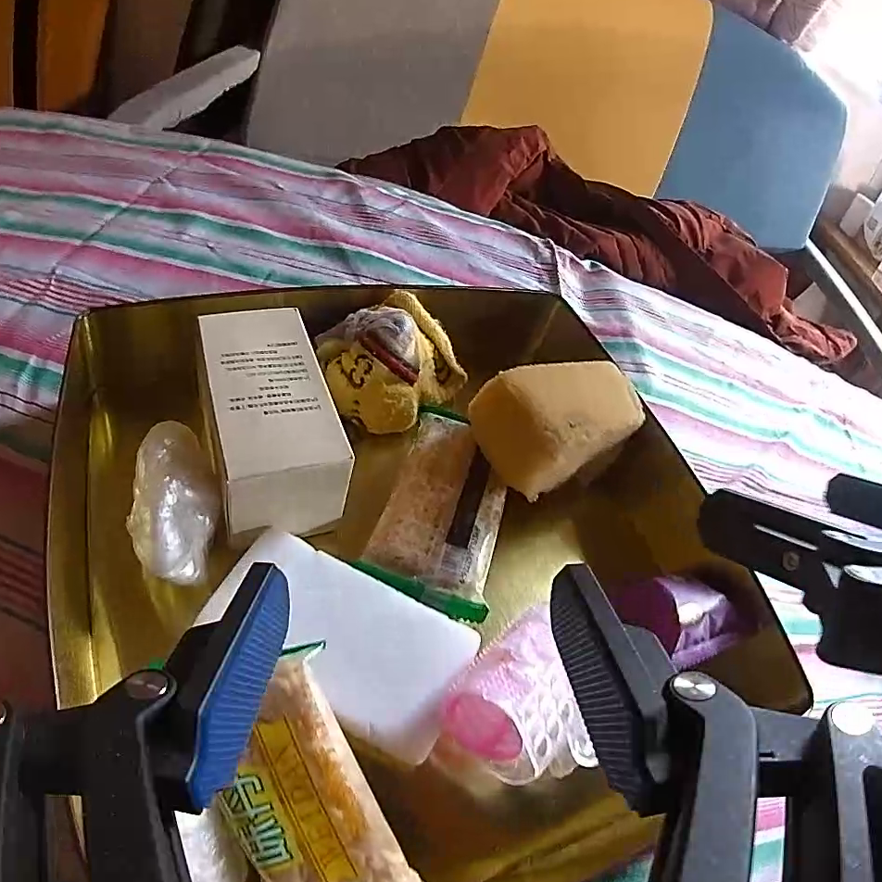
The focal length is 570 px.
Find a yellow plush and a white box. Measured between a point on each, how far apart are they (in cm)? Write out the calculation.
Yellow plush: pixel (390, 369), depth ≈ 26.9 cm
White box: pixel (270, 420), depth ≈ 21.7 cm
Difference across the image ≈ 5.1 cm
Depth difference = 26.9 - 21.7 = 5.2 cm
Distance = √(difference across the image² + depth difference²) = √(5.1² + 5.2²) = 7.3 cm
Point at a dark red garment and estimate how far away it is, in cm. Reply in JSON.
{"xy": [617, 220], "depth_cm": 60.1}
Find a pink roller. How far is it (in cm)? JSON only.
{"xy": [524, 711], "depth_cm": 16.2}
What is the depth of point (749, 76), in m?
0.780
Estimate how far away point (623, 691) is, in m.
0.077
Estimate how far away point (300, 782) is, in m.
0.144
